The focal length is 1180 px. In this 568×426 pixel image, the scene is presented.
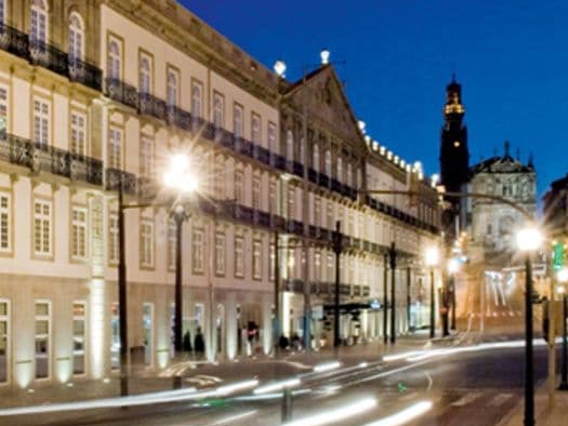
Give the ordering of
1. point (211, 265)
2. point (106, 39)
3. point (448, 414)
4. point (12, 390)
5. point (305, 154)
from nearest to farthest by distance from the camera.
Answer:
point (448, 414) < point (12, 390) < point (106, 39) < point (211, 265) < point (305, 154)

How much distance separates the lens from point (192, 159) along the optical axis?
53773 millimetres

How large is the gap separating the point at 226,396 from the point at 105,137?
12.4 metres

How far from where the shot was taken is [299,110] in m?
71.1

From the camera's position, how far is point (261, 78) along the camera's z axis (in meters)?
64.7

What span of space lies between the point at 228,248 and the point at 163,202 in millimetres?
9959

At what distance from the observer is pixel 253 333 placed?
188 ft

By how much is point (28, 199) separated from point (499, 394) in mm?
15957

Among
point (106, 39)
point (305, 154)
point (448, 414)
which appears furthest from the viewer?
point (305, 154)

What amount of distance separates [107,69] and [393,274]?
3850 cm

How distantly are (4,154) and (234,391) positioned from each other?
1048 cm

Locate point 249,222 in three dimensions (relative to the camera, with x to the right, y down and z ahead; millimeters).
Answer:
(-1786, 466, 60488)

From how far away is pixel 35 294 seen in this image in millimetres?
38528

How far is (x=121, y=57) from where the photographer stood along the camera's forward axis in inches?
1832

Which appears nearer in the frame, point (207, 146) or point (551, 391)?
point (551, 391)

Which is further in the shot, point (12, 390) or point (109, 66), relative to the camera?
point (109, 66)

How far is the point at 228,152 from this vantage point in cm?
5819

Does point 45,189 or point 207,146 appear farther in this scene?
point 207,146

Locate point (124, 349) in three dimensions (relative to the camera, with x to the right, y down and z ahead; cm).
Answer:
(-450, 387, 3326)

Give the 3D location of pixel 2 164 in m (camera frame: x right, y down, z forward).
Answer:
(-8.75, -1.49, 36.05)

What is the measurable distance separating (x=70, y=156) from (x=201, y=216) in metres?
14.3

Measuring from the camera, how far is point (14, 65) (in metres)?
37.2

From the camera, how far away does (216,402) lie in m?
34.6
